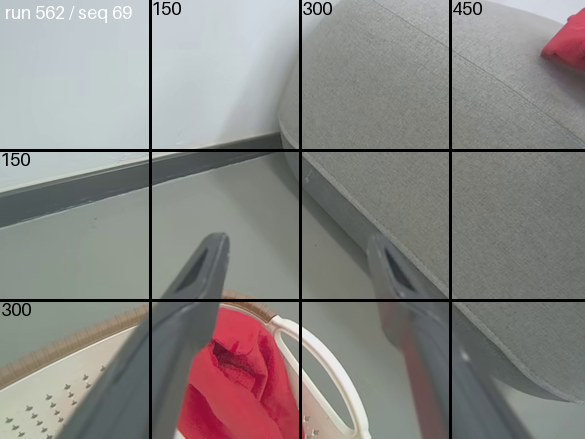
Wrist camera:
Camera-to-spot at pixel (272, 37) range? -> Along the camera's viewing axis, the spot at pixel (272, 37) is 19.0 inches out.
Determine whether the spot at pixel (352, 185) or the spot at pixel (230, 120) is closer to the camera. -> Of the spot at pixel (352, 185) and the spot at pixel (230, 120), the one in front from the camera's view is the spot at pixel (352, 185).
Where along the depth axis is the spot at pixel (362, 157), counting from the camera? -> The camera sees the spot at pixel (362, 157) at a depth of 17.5 inches.
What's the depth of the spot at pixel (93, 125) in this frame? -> Seen from the camera, the spot at pixel (93, 125) lies at a depth of 15.8 inches.
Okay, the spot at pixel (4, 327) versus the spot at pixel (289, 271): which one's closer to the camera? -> Of the spot at pixel (289, 271) and the spot at pixel (4, 327), the one nearer the lens is the spot at pixel (4, 327).
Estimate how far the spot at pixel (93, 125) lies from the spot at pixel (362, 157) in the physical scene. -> distance from the spot at pixel (362, 157) to the spot at pixel (93, 125) is roughly 12.7 inches
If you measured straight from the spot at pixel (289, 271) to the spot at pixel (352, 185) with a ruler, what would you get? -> Measured point to point, the spot at pixel (289, 271) and the spot at pixel (352, 185) are 6.0 inches apart.
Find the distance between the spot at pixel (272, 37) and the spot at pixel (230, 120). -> The spot at pixel (230, 120) lies at a distance from the spot at pixel (272, 37) of about 5.2 inches.
